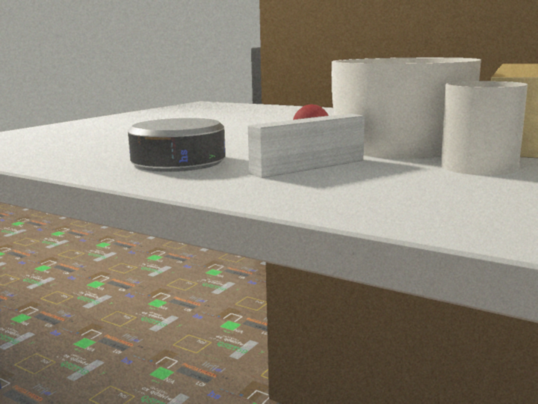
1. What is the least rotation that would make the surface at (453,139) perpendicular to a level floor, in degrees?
Approx. 0°
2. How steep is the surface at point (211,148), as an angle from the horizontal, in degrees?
Approx. 90°
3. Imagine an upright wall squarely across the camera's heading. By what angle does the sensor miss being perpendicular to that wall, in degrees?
Approx. 74°
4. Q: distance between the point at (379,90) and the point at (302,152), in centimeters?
Approx. 9.1 cm
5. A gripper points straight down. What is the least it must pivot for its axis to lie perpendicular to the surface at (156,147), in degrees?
Approx. 90°
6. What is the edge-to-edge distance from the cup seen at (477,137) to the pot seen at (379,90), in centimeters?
Approx. 0.7 cm
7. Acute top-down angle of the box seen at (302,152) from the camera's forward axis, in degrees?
Approx. 57°
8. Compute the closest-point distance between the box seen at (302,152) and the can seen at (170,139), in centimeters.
Approx. 4.2 cm
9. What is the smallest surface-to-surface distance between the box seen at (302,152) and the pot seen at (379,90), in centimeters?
Approx. 0.7 cm
